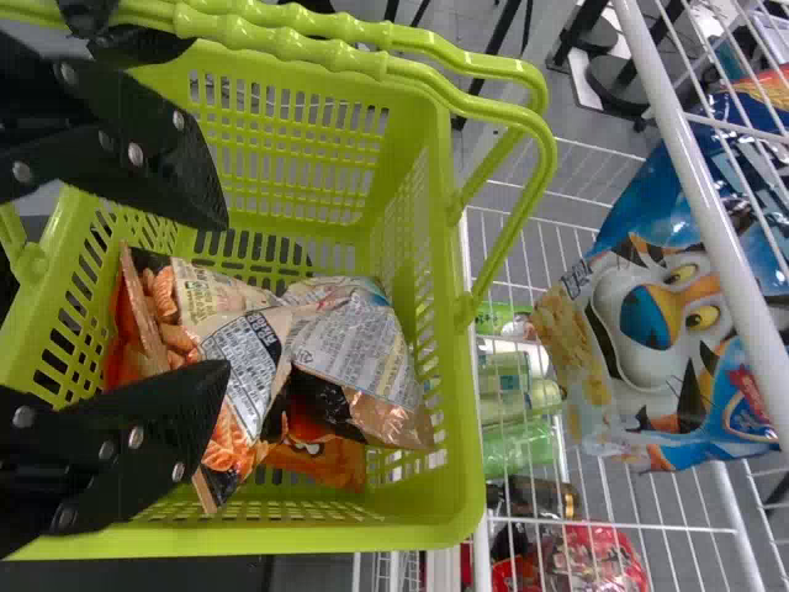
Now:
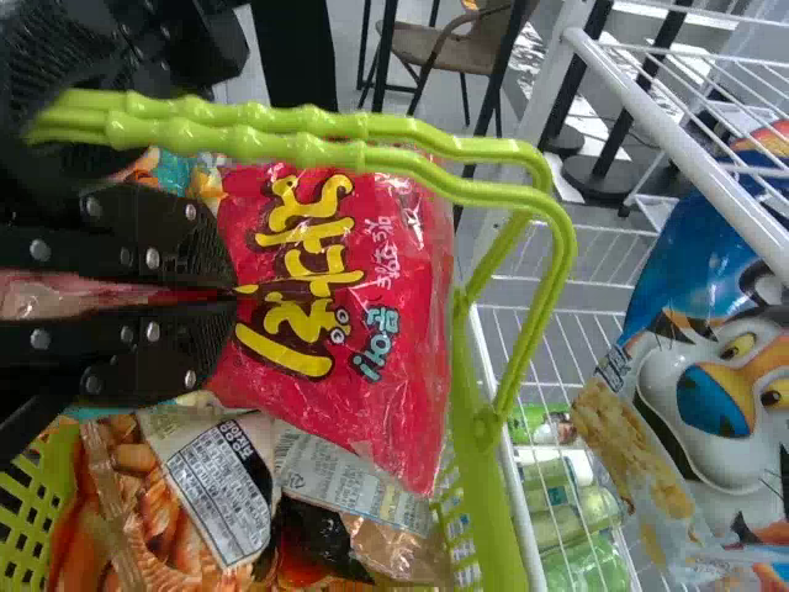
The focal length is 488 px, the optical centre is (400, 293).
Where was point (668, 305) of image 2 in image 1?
[634, 230]
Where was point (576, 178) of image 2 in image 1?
[600, 81]
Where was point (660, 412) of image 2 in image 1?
[604, 321]
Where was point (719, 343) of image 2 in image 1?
[666, 269]
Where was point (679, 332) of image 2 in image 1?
[637, 255]
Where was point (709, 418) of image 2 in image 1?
[641, 330]
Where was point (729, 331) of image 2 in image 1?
[677, 260]
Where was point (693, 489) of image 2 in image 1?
[614, 384]
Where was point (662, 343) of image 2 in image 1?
[621, 263]
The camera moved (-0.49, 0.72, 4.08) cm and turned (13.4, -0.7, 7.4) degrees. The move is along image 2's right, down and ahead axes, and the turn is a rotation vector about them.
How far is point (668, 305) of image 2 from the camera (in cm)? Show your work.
Same point in image 1: (634, 230)
Lens distortion: small
Without the rotation = (634, 230) rotated by (-13.4, 0.7, -7.4) degrees = (636, 314)
Shift in x = 636 - 668 = -32 px
Pixels from centre = 636 - 400 = 236 px
Depth = (focal length * move right - pixels from centre * move ahead) / shift = (488 * (-0.49) - 236 * 4.08) / (-32) = (-239.12 - 962.88) / (-32) = -1202 / (-32) = 37.6 cm
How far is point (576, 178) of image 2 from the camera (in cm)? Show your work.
Same point in image 1: (600, 81)
Lens distortion: small
Without the rotation = (600, 81) rotated by (-13.4, 0.7, -7.4) degrees = (572, 183)
Shift in y = 183 - 178 = 5 px, too small to triangulate
Estimated depth ~ 215.6 cm
